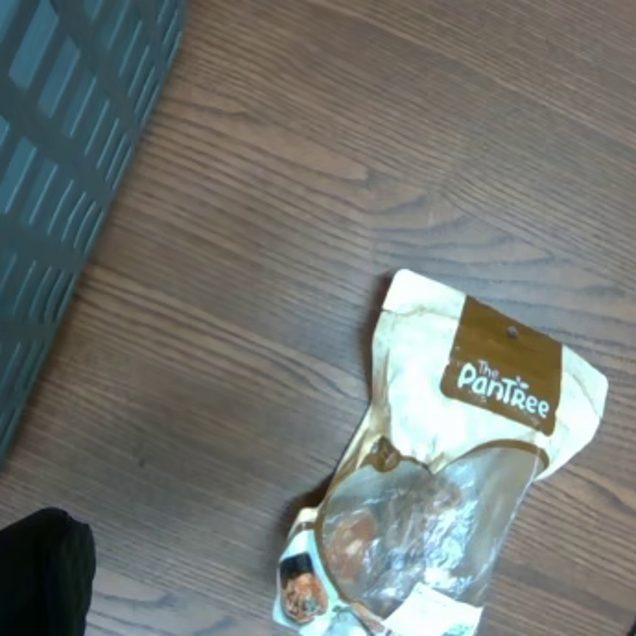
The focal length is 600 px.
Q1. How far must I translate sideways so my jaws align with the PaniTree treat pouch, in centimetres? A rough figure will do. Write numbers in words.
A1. Right six centimetres

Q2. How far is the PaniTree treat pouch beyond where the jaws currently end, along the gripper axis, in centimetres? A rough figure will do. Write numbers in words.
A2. Twenty-one centimetres

